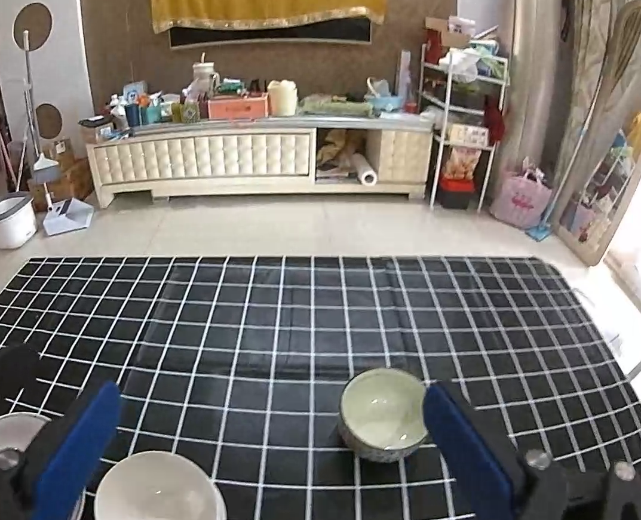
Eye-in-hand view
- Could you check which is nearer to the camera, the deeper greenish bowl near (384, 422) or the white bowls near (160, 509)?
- The white bowls.
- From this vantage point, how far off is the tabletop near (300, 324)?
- About 19.8 in.
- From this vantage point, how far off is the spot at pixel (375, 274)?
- About 24.0 in.
